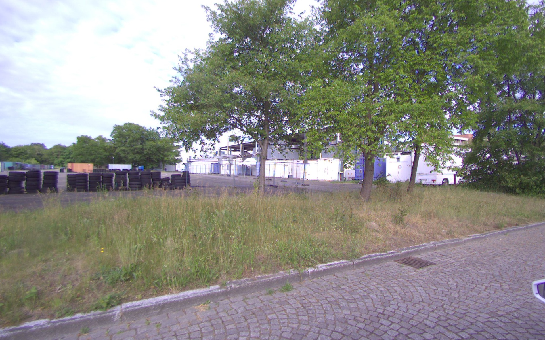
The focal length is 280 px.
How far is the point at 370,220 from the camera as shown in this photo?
22.4 ft

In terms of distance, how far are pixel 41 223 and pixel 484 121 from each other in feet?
61.2

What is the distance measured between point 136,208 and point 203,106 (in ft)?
12.8

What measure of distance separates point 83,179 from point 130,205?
473 inches

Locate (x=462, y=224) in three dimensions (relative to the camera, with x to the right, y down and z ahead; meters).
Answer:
(4.88, 1.31, 7.26)

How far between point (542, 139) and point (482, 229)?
11.9 m

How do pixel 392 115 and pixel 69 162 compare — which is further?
pixel 69 162

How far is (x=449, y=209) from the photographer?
27.2 feet

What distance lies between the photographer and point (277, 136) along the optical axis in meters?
10.7

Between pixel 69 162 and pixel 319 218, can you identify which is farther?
pixel 69 162

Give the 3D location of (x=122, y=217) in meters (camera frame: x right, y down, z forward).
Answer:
(-2.85, 0.82, 5.24)

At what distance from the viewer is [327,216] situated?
6.98 m

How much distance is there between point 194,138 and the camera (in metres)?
9.17

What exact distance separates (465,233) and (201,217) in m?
6.07

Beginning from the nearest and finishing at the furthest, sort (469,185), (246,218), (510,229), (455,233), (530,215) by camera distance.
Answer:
1. (246,218)
2. (455,233)
3. (510,229)
4. (530,215)
5. (469,185)

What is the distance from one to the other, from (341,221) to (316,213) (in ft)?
3.14

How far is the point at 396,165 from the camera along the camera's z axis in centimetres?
2906

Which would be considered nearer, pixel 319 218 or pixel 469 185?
pixel 319 218

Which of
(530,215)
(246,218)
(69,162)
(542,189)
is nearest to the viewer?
(246,218)

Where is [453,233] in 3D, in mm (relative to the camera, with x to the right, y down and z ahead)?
(4081, 1356, 6389)

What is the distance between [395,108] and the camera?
826cm

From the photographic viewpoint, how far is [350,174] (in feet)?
122

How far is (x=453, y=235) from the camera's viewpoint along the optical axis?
6325 mm
